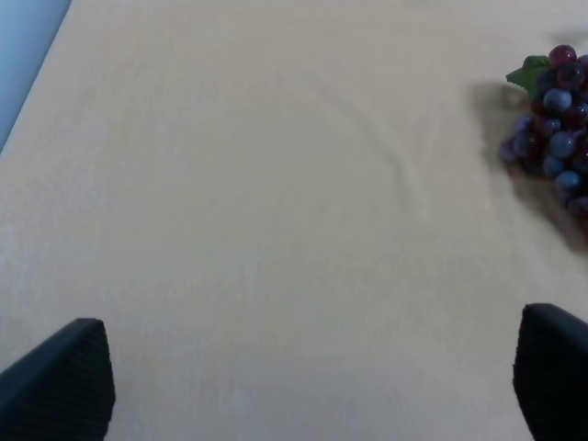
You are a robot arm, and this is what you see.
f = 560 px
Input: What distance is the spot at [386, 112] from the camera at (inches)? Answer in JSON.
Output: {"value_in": 18.9}
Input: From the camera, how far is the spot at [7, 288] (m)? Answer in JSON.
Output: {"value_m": 0.395}
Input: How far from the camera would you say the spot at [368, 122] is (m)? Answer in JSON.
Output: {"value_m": 0.475}
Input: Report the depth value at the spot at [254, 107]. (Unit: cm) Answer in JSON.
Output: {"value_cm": 48.3}
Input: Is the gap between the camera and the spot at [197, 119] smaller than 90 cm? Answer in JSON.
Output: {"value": true}
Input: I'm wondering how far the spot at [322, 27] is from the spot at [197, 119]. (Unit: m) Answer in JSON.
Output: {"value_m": 0.159}
